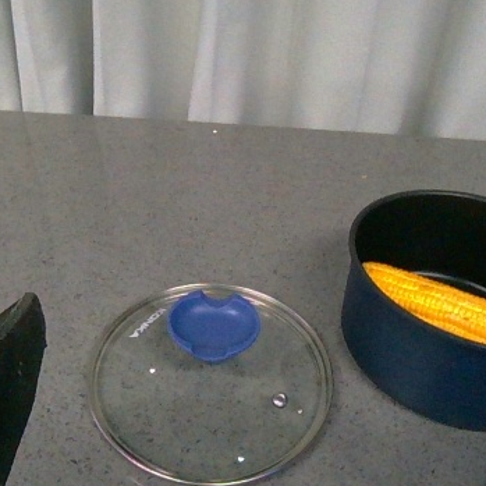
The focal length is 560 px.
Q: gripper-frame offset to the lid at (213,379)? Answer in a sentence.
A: Go 0.6 centimeters to the left, 23.1 centimeters down and 19.5 centimeters forward.
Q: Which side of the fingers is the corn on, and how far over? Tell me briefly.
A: My estimate is 14.5 centimeters to the right.
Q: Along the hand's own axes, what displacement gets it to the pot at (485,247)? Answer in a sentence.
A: Go 21.6 centimeters to the right, 18.9 centimeters down and 29.4 centimeters forward.
